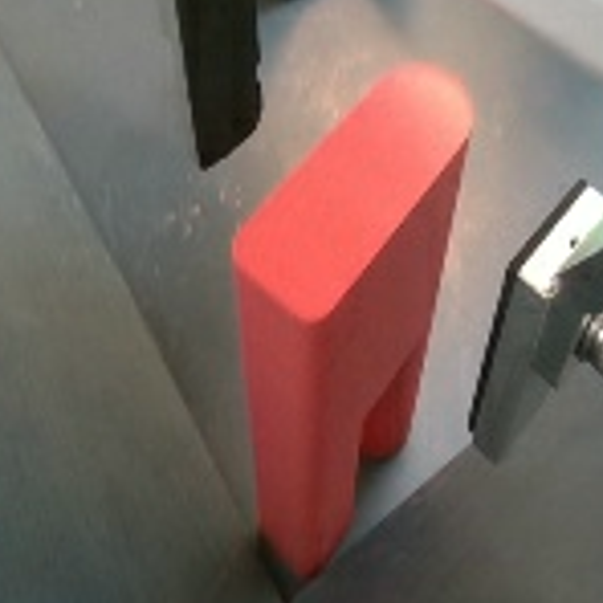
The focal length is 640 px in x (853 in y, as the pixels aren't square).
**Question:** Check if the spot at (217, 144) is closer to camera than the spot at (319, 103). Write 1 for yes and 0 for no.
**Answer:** 1

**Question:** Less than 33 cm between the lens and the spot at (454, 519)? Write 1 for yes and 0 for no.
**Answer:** 1

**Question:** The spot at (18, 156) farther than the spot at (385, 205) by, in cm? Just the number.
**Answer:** 11.9

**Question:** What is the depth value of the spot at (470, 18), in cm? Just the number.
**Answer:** 33.6

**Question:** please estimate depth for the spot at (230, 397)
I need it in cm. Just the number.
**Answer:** 22.8

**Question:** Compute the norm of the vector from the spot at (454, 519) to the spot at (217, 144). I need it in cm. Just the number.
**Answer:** 10.1

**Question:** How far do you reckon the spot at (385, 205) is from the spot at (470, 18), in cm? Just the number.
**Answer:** 23.8

